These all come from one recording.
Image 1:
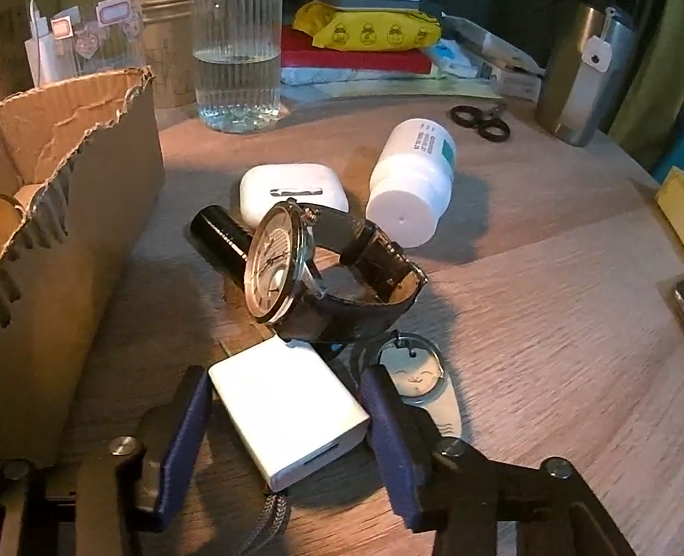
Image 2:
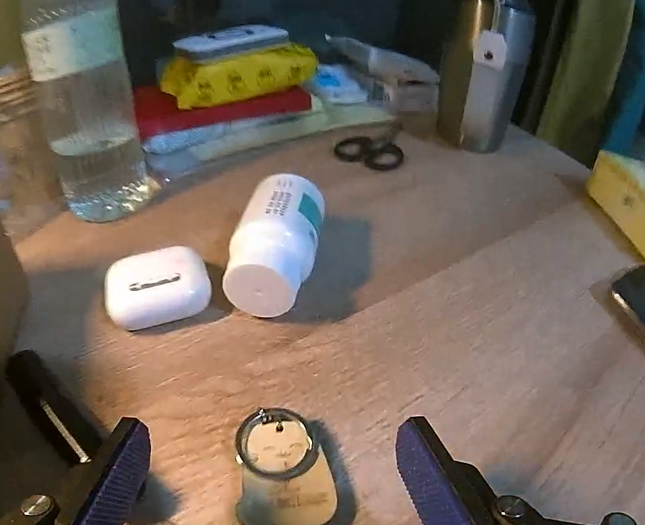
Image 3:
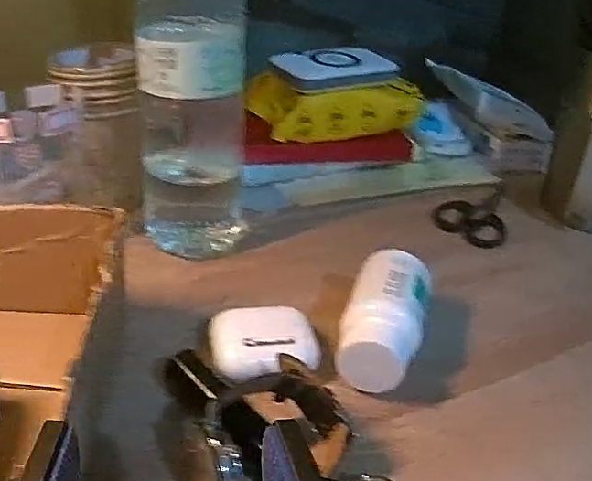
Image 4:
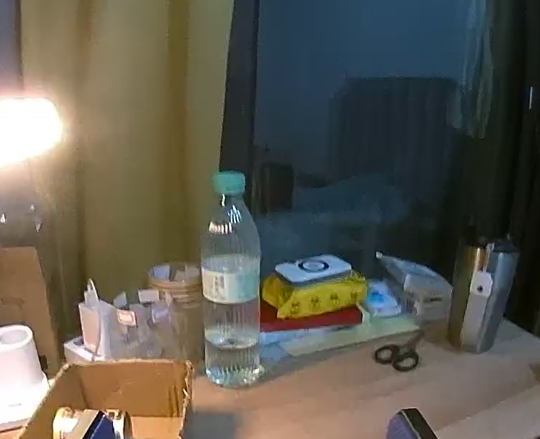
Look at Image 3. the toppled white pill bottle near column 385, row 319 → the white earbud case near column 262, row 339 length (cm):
6.1
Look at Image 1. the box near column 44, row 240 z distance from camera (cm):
8.2
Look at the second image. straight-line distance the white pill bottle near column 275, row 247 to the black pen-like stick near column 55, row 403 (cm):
11.6
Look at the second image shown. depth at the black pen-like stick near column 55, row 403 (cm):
13.5
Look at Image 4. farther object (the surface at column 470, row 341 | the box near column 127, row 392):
surface at column 470, row 341
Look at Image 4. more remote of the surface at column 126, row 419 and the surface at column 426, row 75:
surface at column 426, row 75
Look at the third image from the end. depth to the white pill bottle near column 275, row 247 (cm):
18.4
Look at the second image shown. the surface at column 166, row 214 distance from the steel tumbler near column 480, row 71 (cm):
28.4
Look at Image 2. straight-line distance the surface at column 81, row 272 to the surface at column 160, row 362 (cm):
9.0
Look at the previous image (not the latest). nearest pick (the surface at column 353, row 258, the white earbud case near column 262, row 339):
white earbud case near column 262, row 339
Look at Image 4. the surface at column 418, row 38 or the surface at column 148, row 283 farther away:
surface at column 418, row 38
